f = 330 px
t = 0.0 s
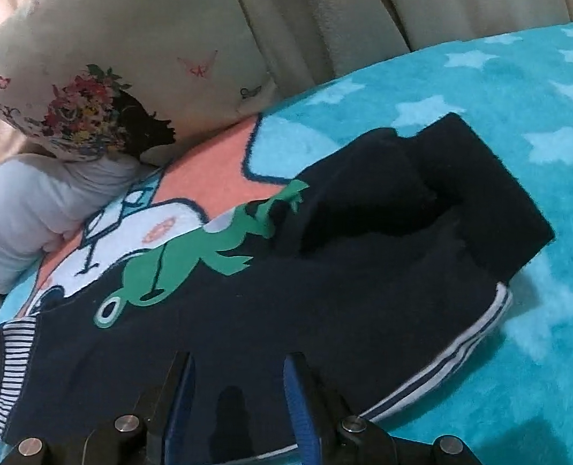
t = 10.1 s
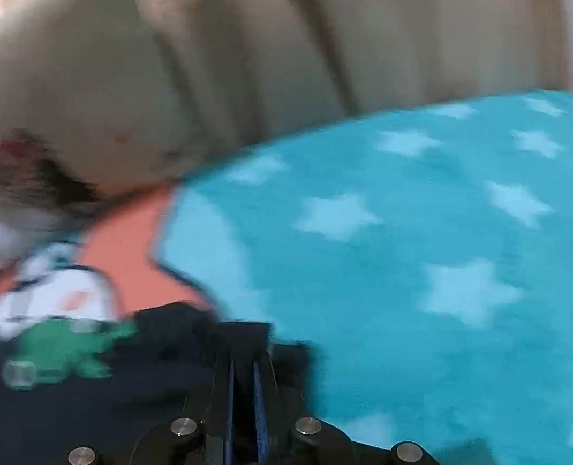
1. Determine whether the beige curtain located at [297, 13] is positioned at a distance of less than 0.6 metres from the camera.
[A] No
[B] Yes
B
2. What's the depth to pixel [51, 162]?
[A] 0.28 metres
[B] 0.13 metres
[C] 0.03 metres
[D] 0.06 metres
A
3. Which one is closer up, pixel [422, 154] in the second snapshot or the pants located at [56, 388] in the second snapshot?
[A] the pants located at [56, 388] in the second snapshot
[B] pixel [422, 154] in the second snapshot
A
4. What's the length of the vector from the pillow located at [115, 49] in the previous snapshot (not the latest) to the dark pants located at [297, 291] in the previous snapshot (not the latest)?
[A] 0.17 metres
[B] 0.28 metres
B
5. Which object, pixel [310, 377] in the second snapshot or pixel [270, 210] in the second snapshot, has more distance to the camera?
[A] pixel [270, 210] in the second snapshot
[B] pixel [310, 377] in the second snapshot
A
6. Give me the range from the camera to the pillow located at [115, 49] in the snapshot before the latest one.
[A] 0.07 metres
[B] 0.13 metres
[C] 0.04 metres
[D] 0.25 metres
D
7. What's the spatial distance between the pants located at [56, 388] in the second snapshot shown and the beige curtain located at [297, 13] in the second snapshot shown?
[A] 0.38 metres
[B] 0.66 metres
A
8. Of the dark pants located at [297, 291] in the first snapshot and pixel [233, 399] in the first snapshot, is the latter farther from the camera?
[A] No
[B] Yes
A
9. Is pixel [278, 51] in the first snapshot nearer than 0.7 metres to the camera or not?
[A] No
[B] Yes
B
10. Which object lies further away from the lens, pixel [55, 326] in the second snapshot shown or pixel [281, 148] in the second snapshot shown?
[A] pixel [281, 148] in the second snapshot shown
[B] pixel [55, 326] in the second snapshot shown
A
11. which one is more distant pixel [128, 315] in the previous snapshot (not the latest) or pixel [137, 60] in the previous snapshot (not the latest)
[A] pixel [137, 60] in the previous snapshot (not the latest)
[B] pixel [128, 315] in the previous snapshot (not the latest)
A
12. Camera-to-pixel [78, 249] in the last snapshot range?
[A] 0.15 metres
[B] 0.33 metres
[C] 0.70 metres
B
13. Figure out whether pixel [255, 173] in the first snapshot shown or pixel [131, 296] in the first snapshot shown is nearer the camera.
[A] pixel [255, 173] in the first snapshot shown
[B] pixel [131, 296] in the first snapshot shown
B
